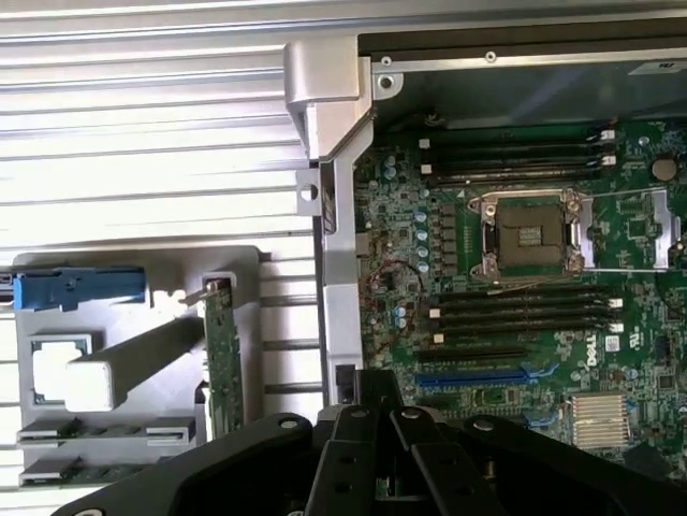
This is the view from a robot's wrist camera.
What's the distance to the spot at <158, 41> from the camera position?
36.9cm
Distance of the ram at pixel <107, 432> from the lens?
36.5cm
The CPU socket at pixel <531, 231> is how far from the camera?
35.1cm
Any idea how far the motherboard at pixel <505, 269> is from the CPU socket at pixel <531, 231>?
3.8cm
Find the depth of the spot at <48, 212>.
37.7cm
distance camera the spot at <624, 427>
35.4cm
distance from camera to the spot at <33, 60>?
37.3cm
